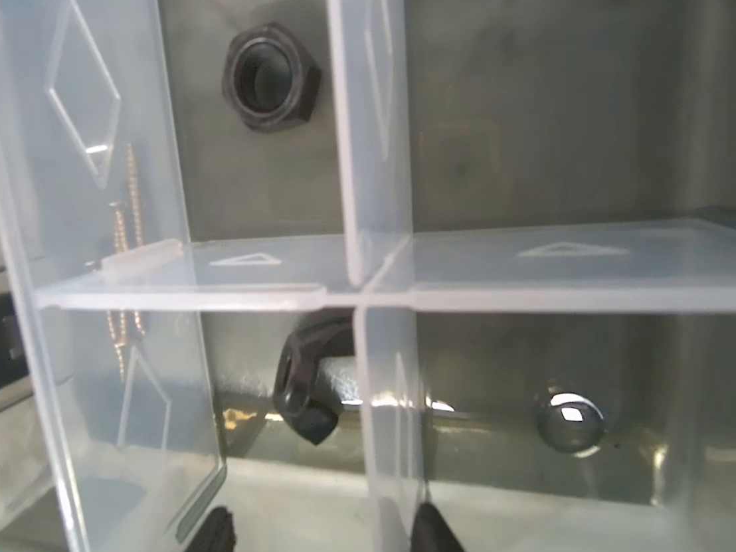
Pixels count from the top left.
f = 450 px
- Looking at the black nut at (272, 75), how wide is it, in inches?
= 0.9
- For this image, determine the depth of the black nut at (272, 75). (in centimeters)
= 11.6
